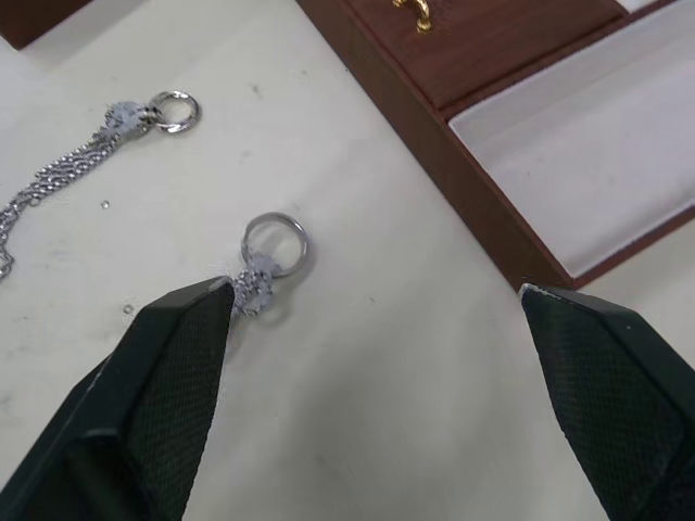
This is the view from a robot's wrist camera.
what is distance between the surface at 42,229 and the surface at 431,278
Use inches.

I get 5.6 inches.

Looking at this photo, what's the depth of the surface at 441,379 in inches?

5.1 inches or so.

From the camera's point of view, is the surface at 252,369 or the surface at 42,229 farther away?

Probably the surface at 42,229.

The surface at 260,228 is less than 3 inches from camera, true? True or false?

false

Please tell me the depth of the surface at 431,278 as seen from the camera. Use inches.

The camera is 5.7 inches from the surface at 431,278.

